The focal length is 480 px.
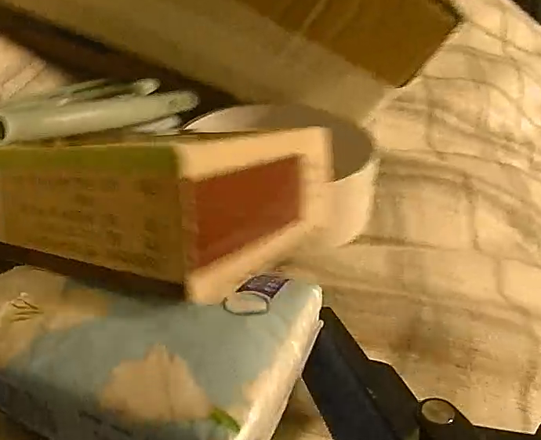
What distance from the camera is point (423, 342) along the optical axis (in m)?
0.137

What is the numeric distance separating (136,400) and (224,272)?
3.3cm

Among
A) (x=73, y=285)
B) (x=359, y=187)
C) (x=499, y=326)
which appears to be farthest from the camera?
(x=359, y=187)

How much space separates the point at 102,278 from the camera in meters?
0.099

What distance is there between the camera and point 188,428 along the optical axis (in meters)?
0.071

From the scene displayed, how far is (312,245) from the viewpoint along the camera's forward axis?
17.5 centimetres

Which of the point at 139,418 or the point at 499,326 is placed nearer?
the point at 139,418

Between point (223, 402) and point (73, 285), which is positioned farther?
point (73, 285)

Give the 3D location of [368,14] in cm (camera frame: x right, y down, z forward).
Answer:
(4.5, -8.3, 18.9)

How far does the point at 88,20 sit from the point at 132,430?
0.555 feet

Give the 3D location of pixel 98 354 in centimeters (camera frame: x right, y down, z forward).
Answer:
(-3.0, 2.5, 8.2)

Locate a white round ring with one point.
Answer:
(352, 161)

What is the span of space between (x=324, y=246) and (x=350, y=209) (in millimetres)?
16

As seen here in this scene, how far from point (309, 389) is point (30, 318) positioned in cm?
6.4

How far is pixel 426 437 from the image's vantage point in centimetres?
7.8

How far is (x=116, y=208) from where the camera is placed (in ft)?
0.301

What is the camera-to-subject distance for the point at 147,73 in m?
0.206

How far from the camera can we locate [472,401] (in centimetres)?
13.0
